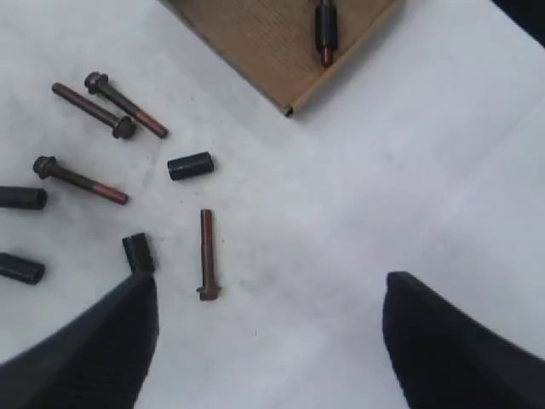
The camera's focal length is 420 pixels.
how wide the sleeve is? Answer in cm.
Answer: 1.7 centimetres
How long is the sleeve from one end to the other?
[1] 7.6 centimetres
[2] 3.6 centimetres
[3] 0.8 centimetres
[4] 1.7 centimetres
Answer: [2]
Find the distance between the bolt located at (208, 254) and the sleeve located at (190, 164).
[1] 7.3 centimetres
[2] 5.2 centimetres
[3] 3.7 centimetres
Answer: [1]
